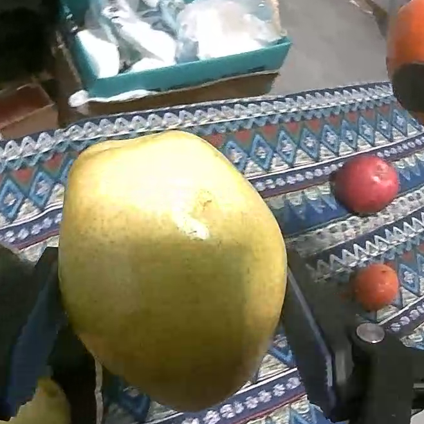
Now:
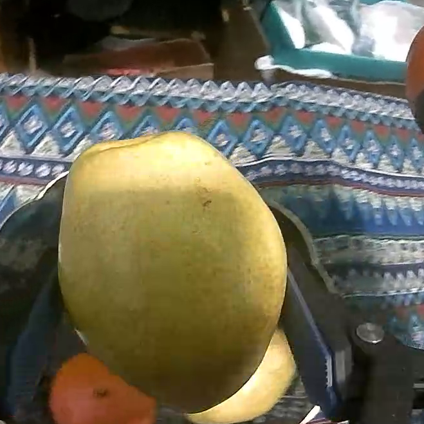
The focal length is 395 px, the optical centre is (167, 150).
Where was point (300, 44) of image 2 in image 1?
[112, 69]
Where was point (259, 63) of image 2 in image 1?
[72, 101]
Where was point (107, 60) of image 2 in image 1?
out of view
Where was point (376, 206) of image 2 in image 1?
hidden
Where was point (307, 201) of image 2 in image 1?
hidden
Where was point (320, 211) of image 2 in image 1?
hidden
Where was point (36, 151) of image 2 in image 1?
out of view
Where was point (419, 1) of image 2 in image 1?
out of view
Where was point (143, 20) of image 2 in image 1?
out of view
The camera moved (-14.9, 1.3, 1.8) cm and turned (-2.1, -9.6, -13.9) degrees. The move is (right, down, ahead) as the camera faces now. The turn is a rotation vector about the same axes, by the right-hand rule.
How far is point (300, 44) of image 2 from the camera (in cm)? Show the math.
Match in image 1: (112, 69)
Lens distortion: too large to triangulate
Depth by eye ≈ 56.7 cm
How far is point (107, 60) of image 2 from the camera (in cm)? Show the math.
Match in image 1: out of view, so can't triangulate
Depth by eye ≈ 79.2 cm
